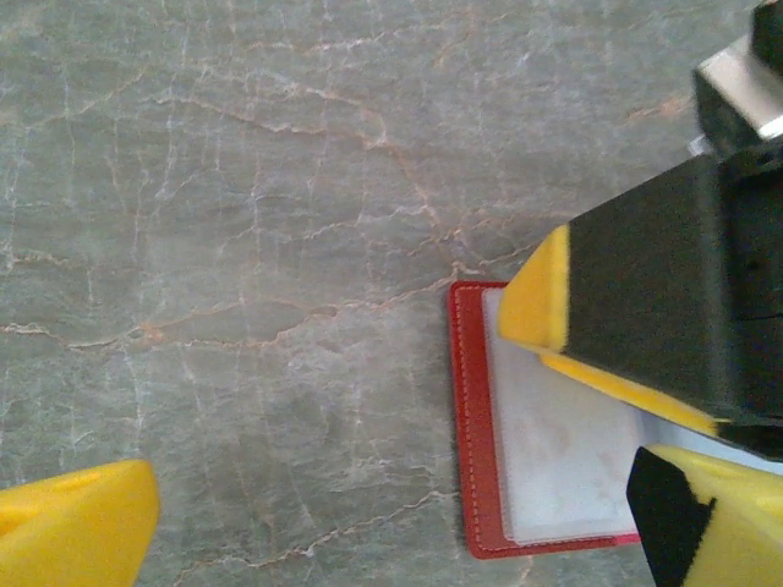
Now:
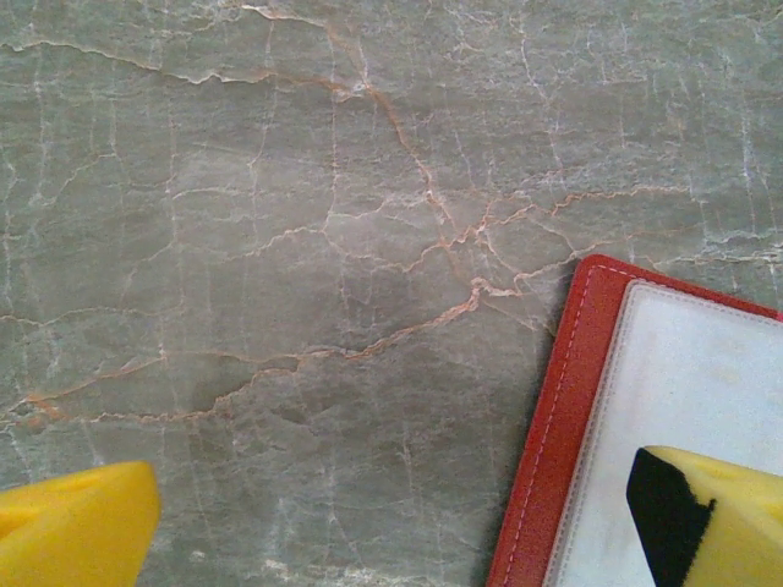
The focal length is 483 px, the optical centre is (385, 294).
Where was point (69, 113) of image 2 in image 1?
[189, 141]
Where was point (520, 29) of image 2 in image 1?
[478, 117]
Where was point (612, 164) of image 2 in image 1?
[537, 198]
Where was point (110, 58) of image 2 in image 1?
[220, 111]
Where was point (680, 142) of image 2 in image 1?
[578, 188]
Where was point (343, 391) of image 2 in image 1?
[367, 331]
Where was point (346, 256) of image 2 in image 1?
[371, 242]
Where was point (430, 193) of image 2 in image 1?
[425, 207]
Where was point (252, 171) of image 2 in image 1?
[310, 186]
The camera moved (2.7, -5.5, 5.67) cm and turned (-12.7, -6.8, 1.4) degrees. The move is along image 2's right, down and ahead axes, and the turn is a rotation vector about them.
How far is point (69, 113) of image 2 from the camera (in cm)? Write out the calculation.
Same point in image 1: (189, 141)
Lens distortion: small
With the camera's turn undone = (189, 141) rotated by (12.7, 6.8, -1.4) degrees = (232, 27)
Disparity in x = 232 − 69 = 163 px
Pixels from centre = 232 − 385 = -153 px
Depth = (focal length × move right − pixels from centre × move ahead) ÷ disparity = (483 × 2.7 − (-153) × 5.67) ÷ 163 = (1304.1 − (-867.51)) ÷ 163 = 2171.61 ÷ 163 = 13.3 cm
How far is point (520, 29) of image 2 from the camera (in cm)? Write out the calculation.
Same point in image 1: (478, 117)
Lens distortion: small
With the camera's turn undone = (478, 117) rotated by (12.7, 6.8, -1.4) degrees = (548, -30)
Disparity in y = -30 − 29 = -59 px
Pixels from centre = -30 − 294 = -324 px
Depth = (focal length × move down − pixels from centre × move ahead) ÷ disparity = (483 × (-5.5) − (-324) × 5.67) ÷ (-59) = (-2656.5 − (-1837.08)) ÷ (-59) = -819.42 ÷ (-59) = 13.9 cm
